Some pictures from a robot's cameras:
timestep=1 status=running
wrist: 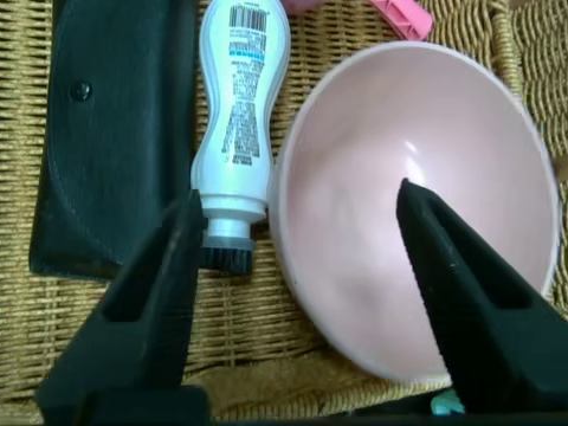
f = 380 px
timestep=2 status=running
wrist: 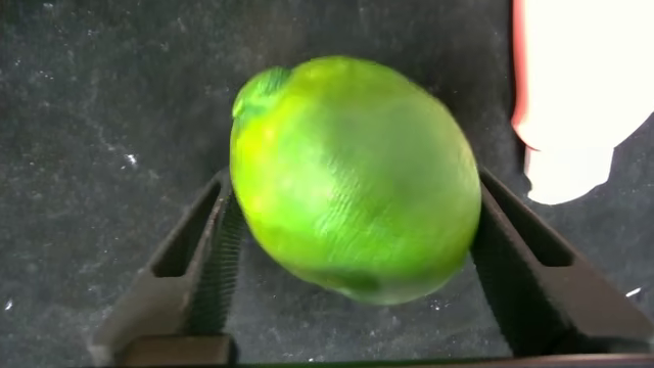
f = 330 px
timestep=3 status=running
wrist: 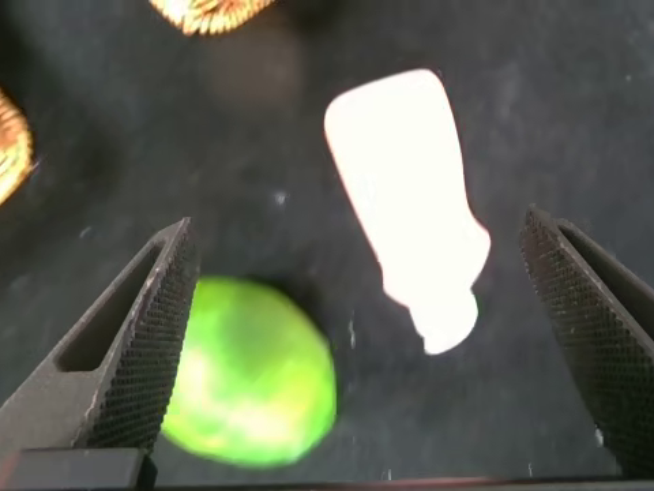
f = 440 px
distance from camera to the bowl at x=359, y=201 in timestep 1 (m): 0.224
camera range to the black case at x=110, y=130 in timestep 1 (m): 0.164
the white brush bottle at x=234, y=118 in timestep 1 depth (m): 0.188
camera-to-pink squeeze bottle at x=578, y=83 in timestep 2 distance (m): 0.110
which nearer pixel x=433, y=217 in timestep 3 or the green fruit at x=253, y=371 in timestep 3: green fruit at x=253, y=371 in timestep 3
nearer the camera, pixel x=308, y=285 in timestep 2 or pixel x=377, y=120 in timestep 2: pixel x=377, y=120 in timestep 2
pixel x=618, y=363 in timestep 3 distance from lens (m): 0.082
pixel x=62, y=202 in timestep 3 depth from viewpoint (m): 0.191
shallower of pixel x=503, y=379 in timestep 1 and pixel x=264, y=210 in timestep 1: pixel x=503, y=379 in timestep 1
